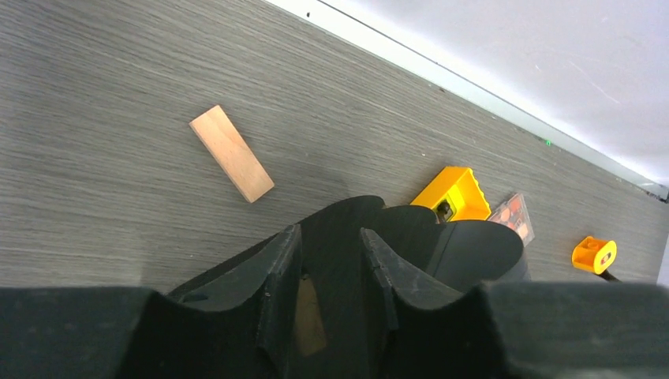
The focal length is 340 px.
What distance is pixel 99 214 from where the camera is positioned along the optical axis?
9.19 inches

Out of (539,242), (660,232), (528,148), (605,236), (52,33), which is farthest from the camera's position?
(660,232)

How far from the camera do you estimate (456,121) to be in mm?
379

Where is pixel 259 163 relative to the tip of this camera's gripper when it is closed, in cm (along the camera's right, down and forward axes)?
(-5.9, -4.2, 13.3)

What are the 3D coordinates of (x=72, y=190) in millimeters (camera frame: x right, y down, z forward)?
(-175, -1, 225)

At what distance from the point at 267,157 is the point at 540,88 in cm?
31.5

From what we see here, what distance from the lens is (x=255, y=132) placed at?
277mm

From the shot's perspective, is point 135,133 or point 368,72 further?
point 368,72

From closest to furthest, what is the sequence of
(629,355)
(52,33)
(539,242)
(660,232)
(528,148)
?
(629,355) < (52,33) < (528,148) < (539,242) < (660,232)

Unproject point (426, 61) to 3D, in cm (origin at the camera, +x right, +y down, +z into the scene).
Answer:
(9.5, -13.5, 35.2)

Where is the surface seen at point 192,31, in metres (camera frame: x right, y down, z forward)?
(-0.103, -0.117, 0.247)

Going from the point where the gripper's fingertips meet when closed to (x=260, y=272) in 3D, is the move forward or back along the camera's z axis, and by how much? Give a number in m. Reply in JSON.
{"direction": "back", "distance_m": 0.060}

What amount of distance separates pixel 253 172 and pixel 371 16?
180 millimetres

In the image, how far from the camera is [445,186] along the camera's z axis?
0.354 meters

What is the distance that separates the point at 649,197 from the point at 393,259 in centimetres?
77.4

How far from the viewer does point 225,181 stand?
0.270 meters

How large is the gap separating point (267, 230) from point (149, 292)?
262 mm

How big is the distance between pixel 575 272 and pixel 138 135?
0.619m

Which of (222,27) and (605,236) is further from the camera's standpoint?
(605,236)

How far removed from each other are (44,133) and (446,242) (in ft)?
0.851

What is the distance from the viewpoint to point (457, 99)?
0.377m

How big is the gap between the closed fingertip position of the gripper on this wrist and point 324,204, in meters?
0.164

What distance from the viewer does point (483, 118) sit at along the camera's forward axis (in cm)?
39.9

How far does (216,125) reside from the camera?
0.250 meters

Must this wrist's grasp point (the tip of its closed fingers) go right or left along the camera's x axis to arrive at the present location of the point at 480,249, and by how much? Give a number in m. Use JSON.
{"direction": "right", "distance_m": 0.082}

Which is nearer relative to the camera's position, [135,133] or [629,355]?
[629,355]

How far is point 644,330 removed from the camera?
31 mm
